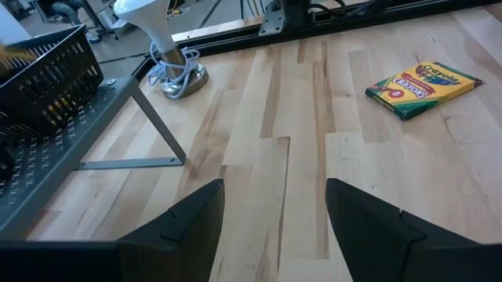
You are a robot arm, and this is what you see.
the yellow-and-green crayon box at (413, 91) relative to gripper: Right by 19.0 centimeters; up by 0.9 centimeters; forward by 22.3 centimeters.
